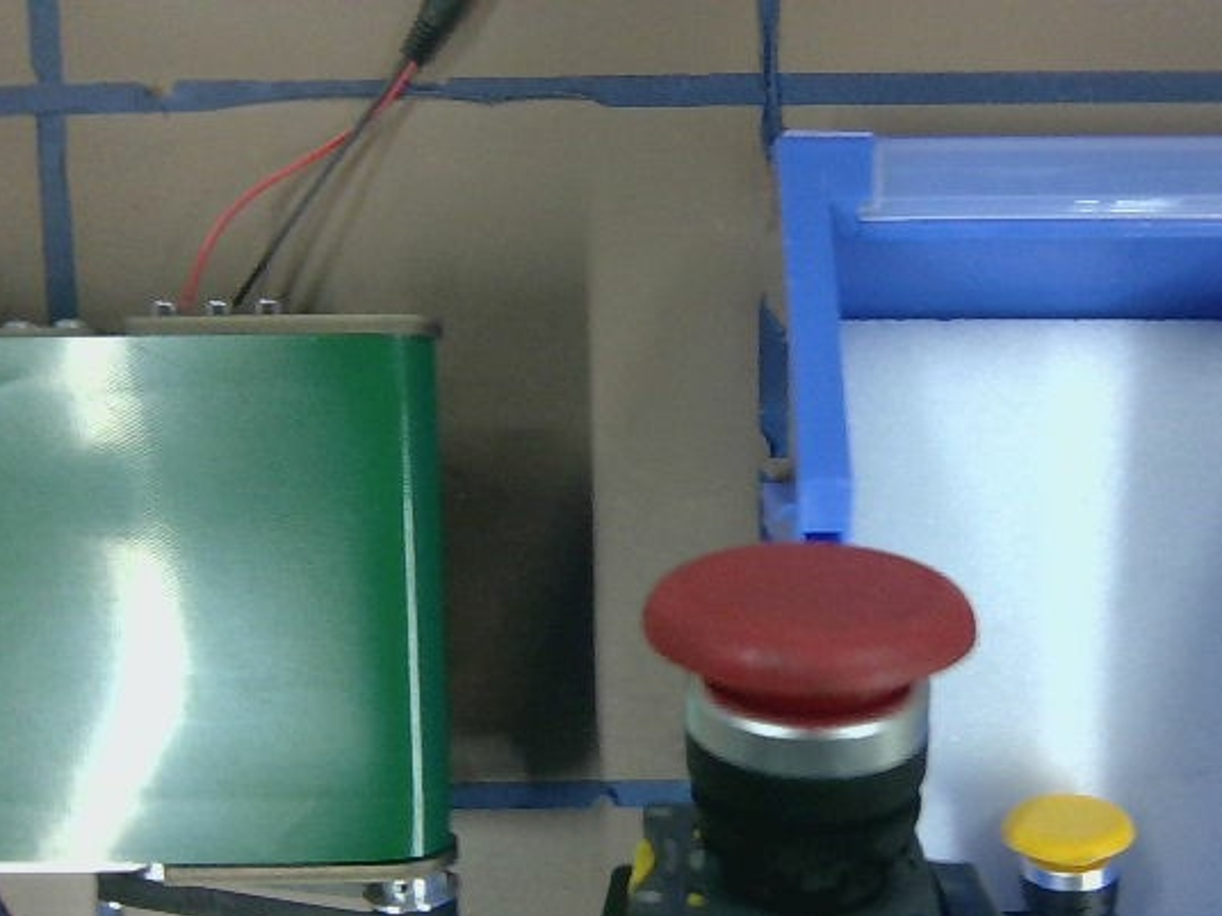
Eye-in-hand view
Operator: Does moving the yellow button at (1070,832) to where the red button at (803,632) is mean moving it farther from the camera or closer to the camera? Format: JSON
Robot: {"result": "closer"}
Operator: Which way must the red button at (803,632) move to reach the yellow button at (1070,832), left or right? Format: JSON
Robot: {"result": "right"}
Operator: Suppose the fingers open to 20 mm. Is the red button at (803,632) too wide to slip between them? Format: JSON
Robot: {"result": true}
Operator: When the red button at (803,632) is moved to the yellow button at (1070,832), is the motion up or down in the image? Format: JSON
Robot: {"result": "down"}
